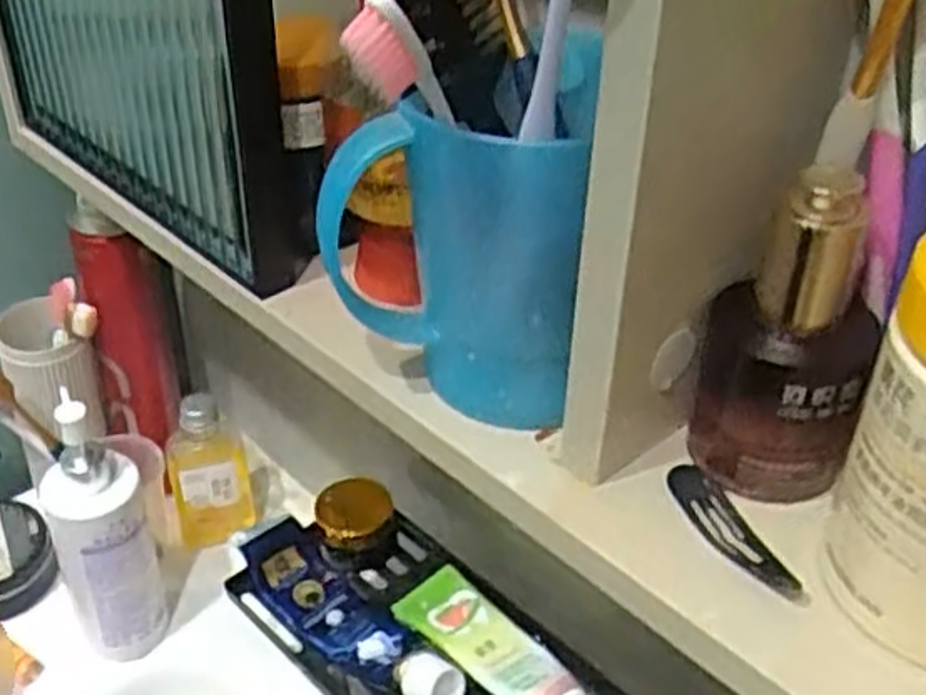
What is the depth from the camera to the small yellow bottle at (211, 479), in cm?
73.9
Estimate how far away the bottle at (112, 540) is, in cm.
64.1
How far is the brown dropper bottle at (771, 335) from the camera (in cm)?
31.4
